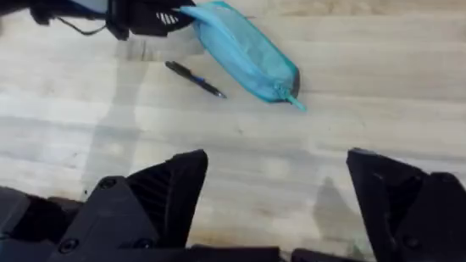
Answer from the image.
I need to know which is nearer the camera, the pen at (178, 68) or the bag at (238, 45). the bag
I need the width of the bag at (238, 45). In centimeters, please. approx. 8.4 centimeters
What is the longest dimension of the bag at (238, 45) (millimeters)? approx. 231 millimeters
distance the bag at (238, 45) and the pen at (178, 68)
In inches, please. approx. 7.0 inches
